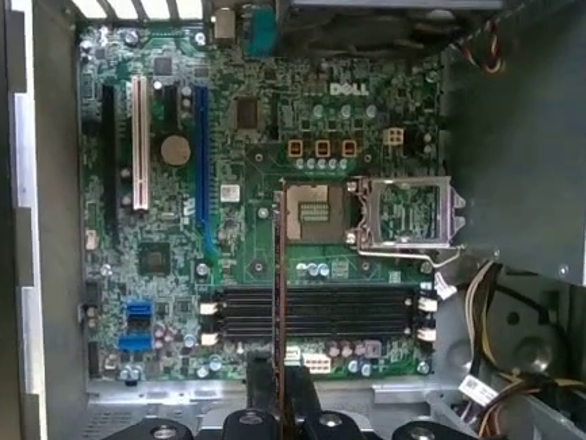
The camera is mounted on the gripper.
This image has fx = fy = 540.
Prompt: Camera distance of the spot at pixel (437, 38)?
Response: about 286 mm

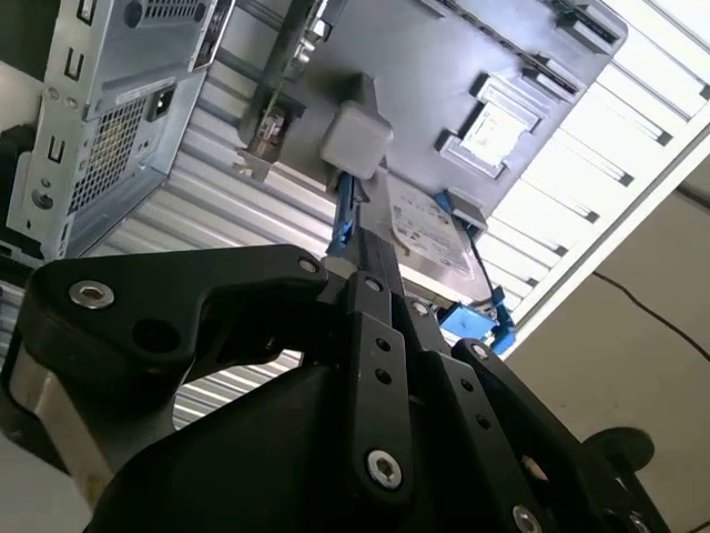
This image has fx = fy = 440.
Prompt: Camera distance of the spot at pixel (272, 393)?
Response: about 76 mm

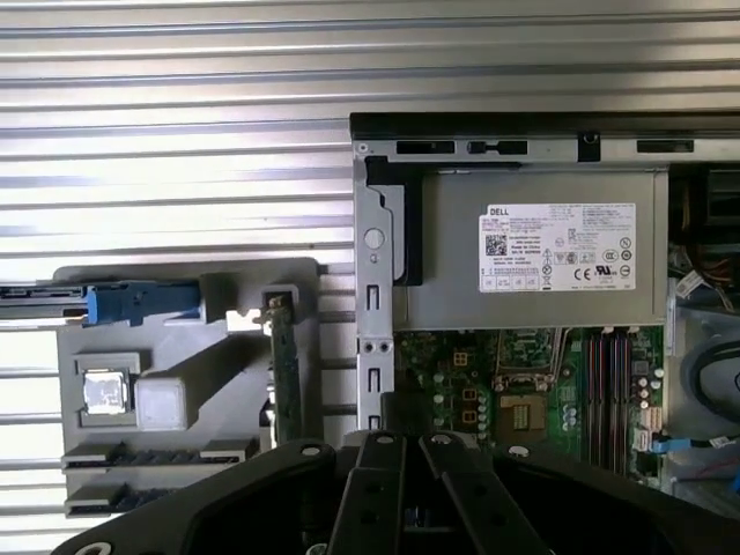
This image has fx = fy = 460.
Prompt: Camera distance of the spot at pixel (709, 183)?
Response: about 223 mm

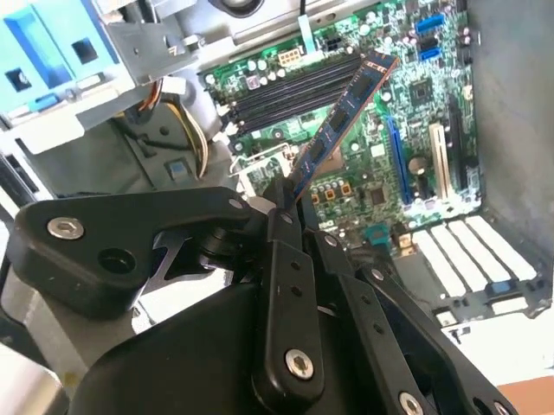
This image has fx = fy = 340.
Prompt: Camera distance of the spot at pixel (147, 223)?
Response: about 82 mm

